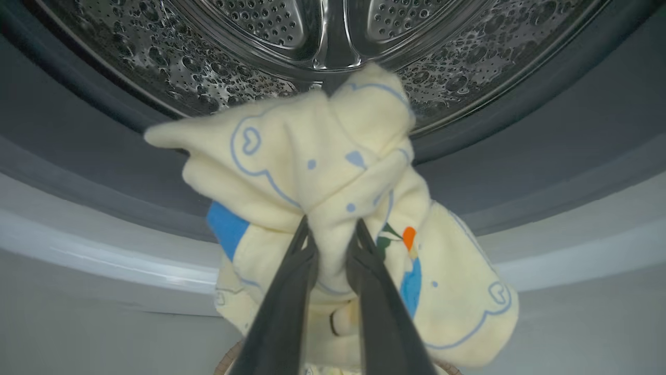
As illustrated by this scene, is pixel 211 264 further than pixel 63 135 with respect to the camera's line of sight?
Yes

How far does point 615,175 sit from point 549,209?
30 millimetres

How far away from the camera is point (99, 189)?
0.450 feet

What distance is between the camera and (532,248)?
16.8cm

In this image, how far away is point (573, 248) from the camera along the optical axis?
0.158 meters

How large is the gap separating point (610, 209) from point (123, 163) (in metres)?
0.259

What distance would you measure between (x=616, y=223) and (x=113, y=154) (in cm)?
27.6

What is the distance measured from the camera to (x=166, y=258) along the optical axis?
0.709 ft

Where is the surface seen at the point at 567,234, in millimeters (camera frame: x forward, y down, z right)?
(150, 32, 144)

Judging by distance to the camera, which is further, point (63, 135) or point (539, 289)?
point (539, 289)

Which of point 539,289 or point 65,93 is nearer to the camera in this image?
point 65,93

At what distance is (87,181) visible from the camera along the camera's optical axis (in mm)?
132

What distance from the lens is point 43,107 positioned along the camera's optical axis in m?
0.109

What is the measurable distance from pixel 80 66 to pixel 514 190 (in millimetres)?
238

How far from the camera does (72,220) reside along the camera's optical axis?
0.174 m

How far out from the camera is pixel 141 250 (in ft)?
0.673

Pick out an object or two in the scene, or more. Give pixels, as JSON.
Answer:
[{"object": "cream-yellow garment", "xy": [333, 171]}]

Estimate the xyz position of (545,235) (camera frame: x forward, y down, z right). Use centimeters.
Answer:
(15.4, 3.3, 13.3)
